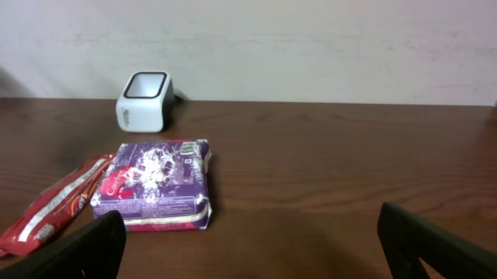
(1) Say whether the red snack bar is left of the gripper. (yes/no)
Solution: yes
(2) fingertips to the red snack bar, forward component along the tool axis only? Roughly is fine.
Solution: approx. 169 mm
